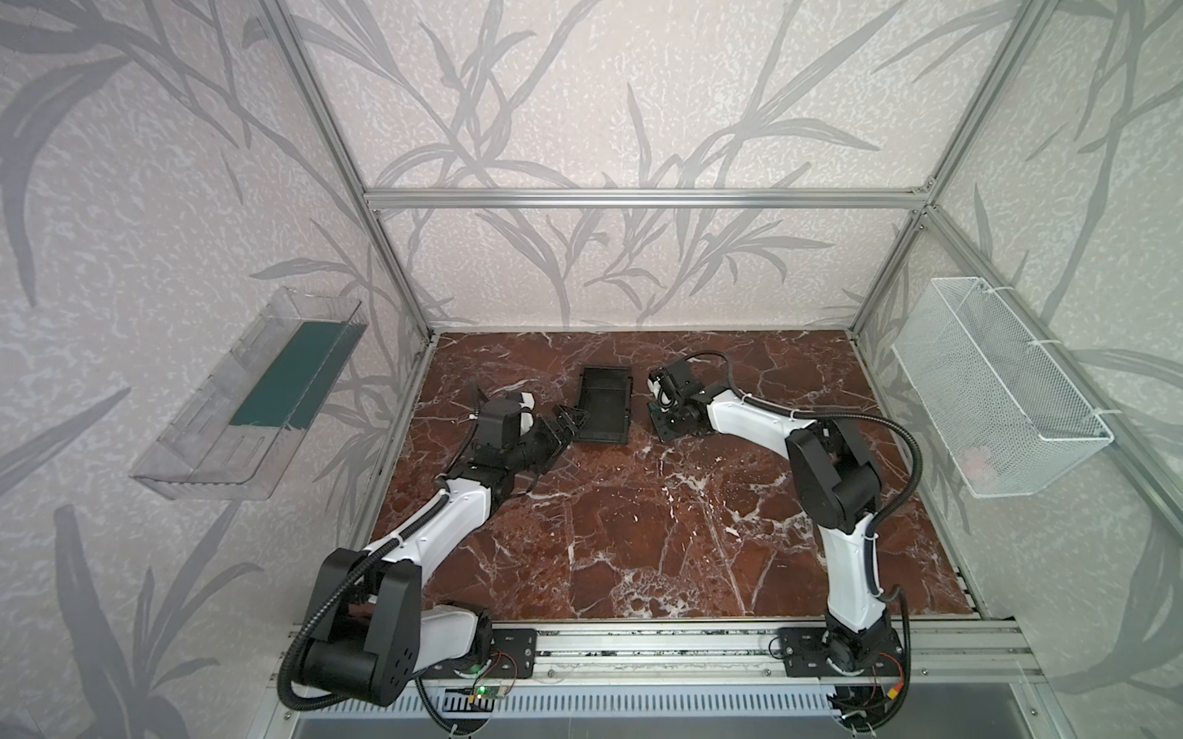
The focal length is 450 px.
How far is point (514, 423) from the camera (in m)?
0.693
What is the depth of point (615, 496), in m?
0.937
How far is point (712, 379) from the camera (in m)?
1.138
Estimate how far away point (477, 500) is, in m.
0.591
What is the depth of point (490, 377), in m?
1.138
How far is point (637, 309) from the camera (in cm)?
123.4
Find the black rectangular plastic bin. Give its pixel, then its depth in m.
(584, 422), 0.817 m
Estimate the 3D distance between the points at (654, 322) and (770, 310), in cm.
32.0
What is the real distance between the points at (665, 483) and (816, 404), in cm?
42.6
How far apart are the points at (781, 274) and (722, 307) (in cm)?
17.1
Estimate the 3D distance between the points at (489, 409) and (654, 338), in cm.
62.9
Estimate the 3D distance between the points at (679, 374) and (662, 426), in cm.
14.5
